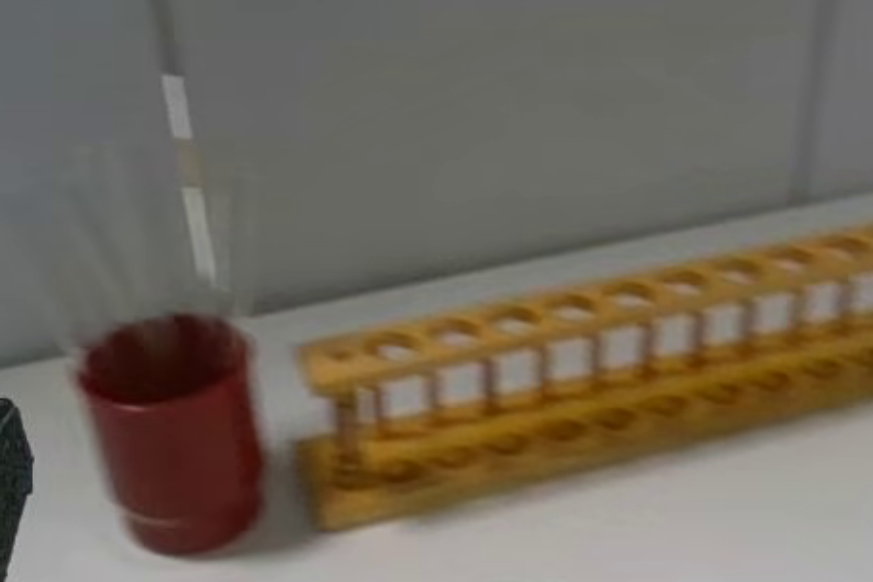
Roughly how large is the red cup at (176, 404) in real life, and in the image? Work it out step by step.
Real span: about 10.8 cm
Endpoints: (150, 320), (219, 545)
Apparent span = sqrt((219 - 150)^2 + (545 - 320)^2) = 235 px
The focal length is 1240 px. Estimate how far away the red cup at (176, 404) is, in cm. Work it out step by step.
Depth = focal length * real span / apparent span = 1240 * 10.8 / 235 = 57.0 cm
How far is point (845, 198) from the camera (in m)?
0.83
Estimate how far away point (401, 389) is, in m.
0.66
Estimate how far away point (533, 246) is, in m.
0.79
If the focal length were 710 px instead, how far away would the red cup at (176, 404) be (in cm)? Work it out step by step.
Depth = focal length * real span / apparent span = 710 * 10.8 / 235 = 32.6 cm
